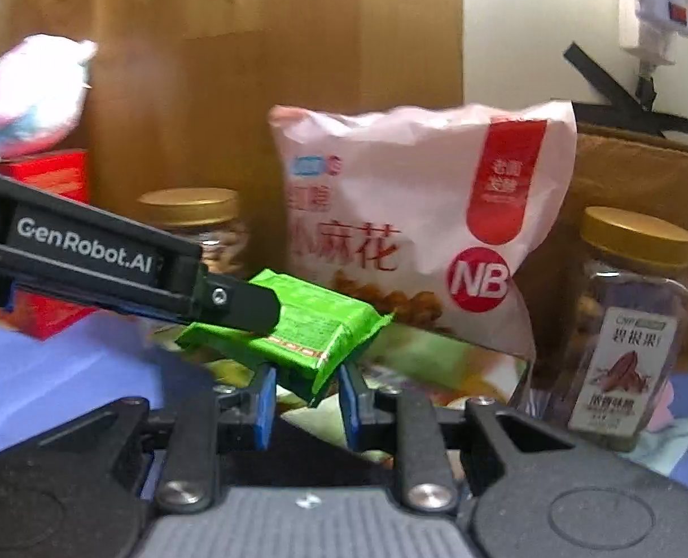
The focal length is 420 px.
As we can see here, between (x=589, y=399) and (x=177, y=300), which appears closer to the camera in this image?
(x=177, y=300)

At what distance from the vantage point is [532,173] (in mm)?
264

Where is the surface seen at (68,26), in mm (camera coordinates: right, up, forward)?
(-340, 321, 373)

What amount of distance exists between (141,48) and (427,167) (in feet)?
1.09

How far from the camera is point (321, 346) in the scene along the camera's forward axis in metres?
0.15

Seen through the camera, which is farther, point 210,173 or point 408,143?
point 210,173

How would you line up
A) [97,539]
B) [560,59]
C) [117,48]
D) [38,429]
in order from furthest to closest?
1. [117,48]
2. [560,59]
3. [38,429]
4. [97,539]

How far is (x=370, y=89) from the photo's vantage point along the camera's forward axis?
327mm

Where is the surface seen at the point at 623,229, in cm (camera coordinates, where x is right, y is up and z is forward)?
(17.9, 3.0, 22.3)

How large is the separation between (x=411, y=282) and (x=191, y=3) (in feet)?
1.11

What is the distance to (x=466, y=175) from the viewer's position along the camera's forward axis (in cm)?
27.4

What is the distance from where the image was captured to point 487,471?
0.239 feet

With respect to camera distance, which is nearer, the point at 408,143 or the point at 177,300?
the point at 177,300

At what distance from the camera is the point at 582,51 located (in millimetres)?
271

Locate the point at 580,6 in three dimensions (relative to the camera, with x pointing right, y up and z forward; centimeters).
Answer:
(20.6, 22.6, 25.7)

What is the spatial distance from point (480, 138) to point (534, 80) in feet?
0.32

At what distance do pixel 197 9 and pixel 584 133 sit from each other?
0.37m

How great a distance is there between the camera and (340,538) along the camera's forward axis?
49 mm

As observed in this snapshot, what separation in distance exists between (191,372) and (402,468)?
17.9cm

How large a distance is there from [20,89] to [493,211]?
1.431 feet

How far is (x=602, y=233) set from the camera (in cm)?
23.8

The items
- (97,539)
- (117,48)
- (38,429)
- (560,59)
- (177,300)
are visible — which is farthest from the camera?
(117,48)

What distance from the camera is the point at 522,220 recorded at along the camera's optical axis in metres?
0.26
